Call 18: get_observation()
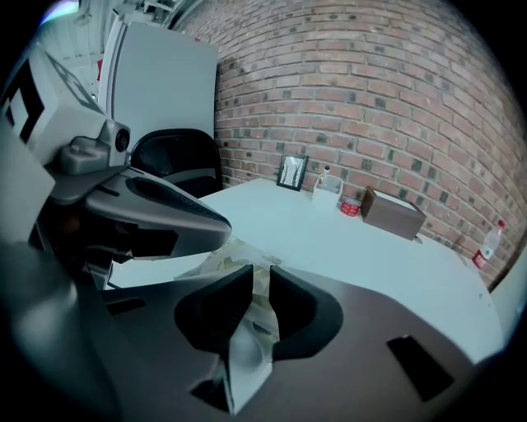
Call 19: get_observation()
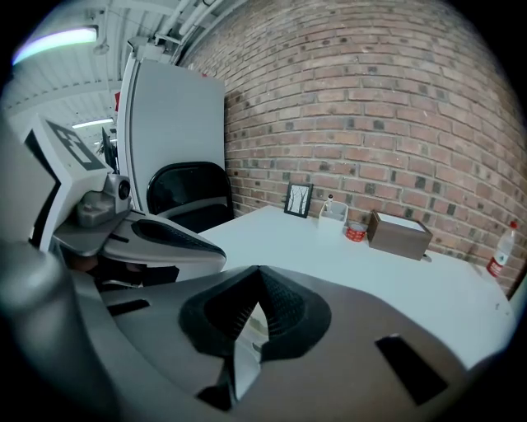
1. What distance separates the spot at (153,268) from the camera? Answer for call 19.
2.4 inches.
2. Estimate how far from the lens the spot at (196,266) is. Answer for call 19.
3.4 inches.
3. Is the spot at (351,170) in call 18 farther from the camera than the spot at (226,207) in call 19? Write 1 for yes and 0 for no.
0
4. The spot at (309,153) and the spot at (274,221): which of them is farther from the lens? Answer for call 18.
The spot at (309,153).
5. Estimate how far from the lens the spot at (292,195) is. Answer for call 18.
18.7 inches.
